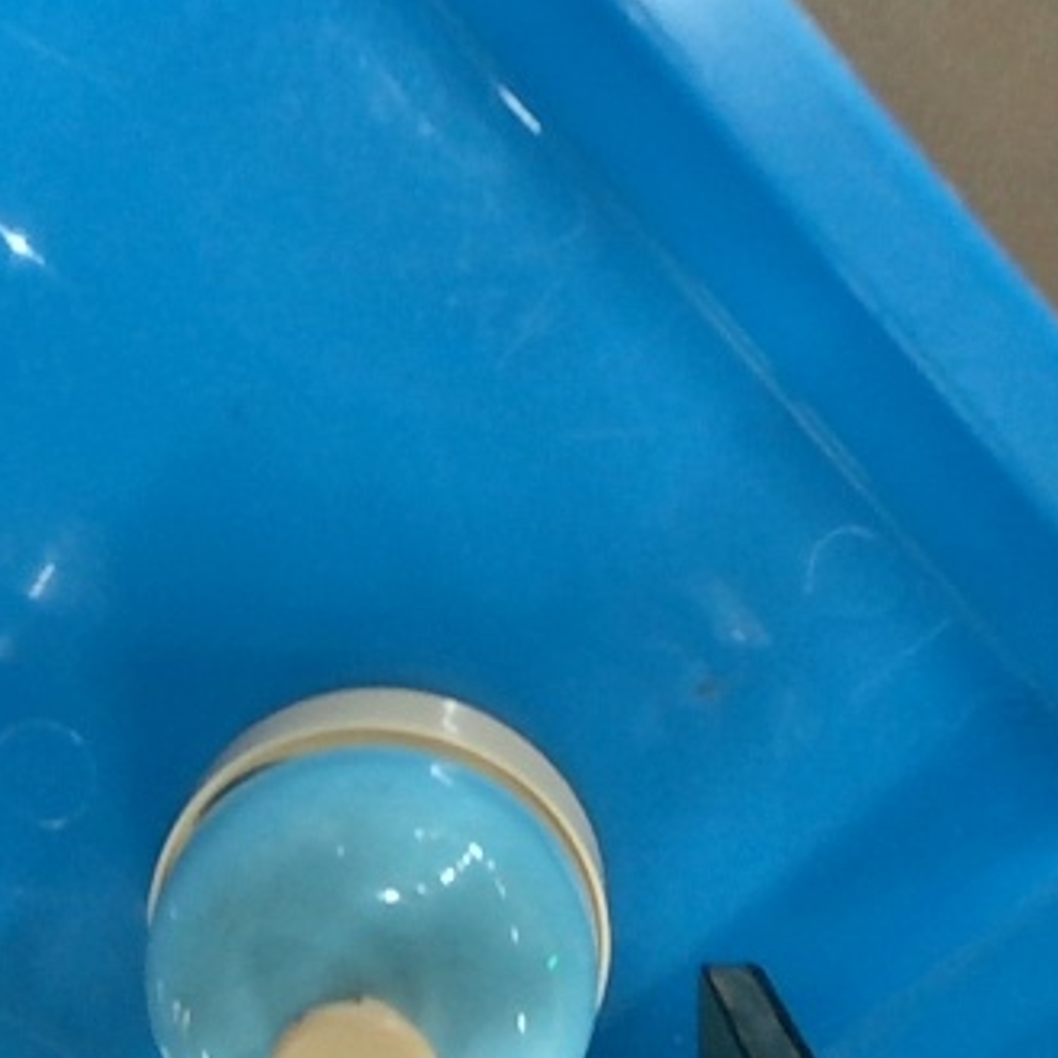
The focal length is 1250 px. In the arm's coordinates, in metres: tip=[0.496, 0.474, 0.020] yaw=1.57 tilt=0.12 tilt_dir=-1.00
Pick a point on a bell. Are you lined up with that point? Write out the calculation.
Bell: pixel (381, 927)
Going straight down, the gripper lands at: (329, 992)
Error right in the image ≈ 0.008 m
Error up in the image ≈ 0.016 m
Image right, in the arm's axes = (cos(yaw), sin(yaw)) = (cos(1.57), sin(1.57)) = (0.001, 1.000)
Image up, in the arm's axes = (-sin(yaw), cos(yaw)) = (-1.000, 0.001)
Move = error right · image right + error up · image up = 0.008 · (0.001, 1.000) + 0.016 · (-1.000, 0.001) = (-0.016, 0.008) m
New position = tip + move = (0.496, 0.474) + (-0.016, 0.008) = (0.480, 0.482) m
Length of the move = √((-0.016)² + 0.008²) = 0.018 m
Lined up (within 0.02 m)? 0.018 < 0.02, so yes
